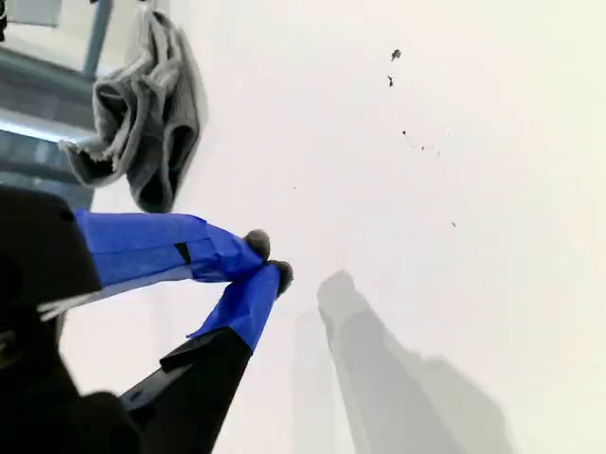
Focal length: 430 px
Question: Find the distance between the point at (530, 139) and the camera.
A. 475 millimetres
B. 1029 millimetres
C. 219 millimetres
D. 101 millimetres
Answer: D

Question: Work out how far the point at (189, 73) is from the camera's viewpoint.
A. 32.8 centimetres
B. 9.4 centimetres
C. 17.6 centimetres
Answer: A

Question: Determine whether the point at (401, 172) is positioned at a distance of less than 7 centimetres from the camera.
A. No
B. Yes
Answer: A

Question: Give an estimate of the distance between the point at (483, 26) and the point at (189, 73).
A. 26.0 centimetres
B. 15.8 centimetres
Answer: A

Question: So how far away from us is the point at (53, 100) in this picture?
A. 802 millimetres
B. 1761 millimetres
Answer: B

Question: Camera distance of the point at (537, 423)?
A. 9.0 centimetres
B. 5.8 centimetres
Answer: A

